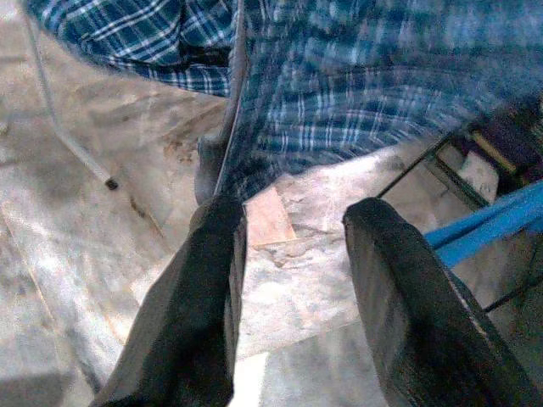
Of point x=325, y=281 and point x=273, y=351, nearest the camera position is point x=273, y=351.
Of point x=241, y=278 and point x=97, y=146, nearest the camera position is point x=241, y=278.
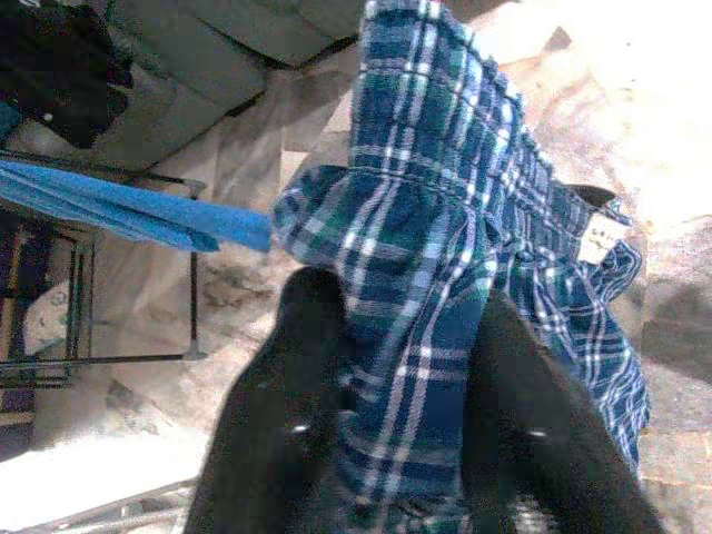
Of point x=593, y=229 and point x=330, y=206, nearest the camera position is point x=330, y=206.
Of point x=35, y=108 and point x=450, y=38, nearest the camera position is point x=450, y=38.
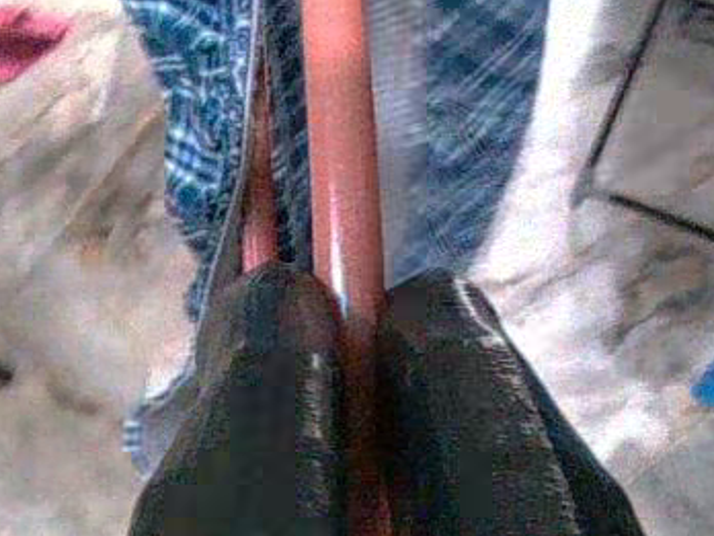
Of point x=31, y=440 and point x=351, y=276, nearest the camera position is point x=351, y=276.
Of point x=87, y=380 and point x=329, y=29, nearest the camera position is point x=329, y=29.
